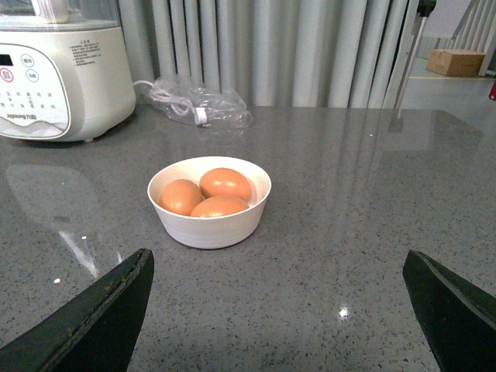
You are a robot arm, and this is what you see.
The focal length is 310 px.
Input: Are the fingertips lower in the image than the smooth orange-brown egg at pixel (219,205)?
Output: Yes.
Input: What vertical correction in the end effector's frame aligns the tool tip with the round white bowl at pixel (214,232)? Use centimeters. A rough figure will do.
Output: The TCP, moving up or down in the tool frame to center on the round white bowl at pixel (214,232), needs to go 9 centimeters down.
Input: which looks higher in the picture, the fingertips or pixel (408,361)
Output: The fingertips are higher in the picture.
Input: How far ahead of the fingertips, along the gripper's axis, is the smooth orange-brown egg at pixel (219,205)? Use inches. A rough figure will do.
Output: Around 6 inches to go.
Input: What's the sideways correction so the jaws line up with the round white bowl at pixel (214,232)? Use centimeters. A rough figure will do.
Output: I'd say 4 centimeters to the left.
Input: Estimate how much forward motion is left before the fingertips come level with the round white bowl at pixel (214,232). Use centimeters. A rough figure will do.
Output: 14 centimeters along the approach axis.
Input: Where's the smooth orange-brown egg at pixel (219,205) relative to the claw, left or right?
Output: Going by the photo, left.
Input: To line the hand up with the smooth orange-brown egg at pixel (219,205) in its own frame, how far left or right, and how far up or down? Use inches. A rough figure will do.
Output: Move 1 inch to the left and 3 inches down.
